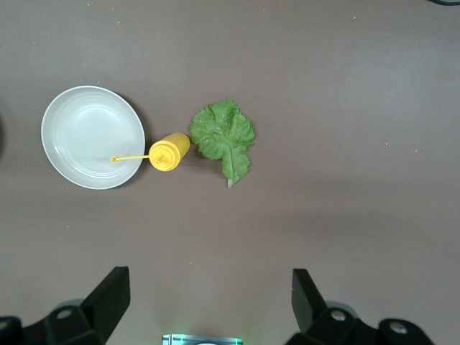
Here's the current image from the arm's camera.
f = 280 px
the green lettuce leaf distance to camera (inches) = 21.4
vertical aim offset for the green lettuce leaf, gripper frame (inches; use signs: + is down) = -3.8
